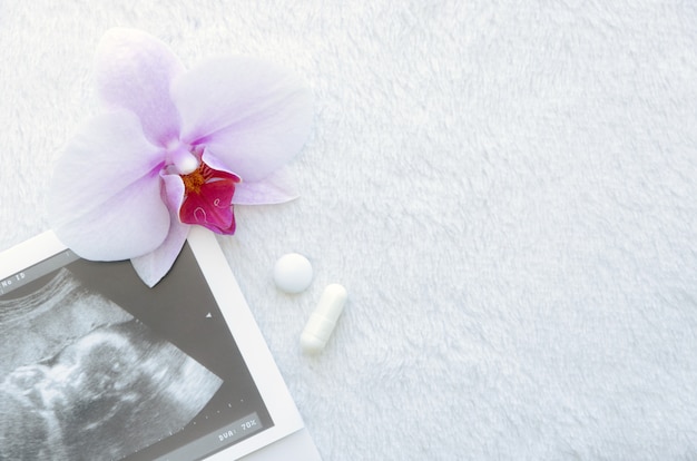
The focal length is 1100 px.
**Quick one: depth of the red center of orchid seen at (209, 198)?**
~0.315 m

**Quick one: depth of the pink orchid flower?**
~0.309 m

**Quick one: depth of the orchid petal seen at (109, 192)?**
~0.305 m

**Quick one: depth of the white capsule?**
~0.324 m

